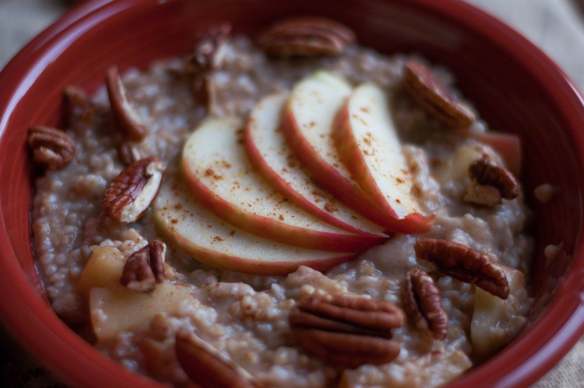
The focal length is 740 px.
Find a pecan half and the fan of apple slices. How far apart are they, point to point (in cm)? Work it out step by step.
Pecan half: pixel (347, 329), depth ≈ 18.9 cm
Fan of apple slices: pixel (293, 181), depth ≈ 22.1 cm
Offset across the image ≈ 4.0 cm
Depth offset = 22.1 - 18.9 = 3.2 cm
Total distance = √(offset across the image² + depth offset²) = √(4.0² + 3.2²) = 5.1 cm
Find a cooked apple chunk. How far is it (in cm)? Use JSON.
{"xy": [499, 315], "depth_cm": 20.3}
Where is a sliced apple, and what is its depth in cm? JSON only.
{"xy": [229, 238], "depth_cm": 21.5}
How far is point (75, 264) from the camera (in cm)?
21.1
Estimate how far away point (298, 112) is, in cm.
23.7
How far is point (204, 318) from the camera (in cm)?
19.6
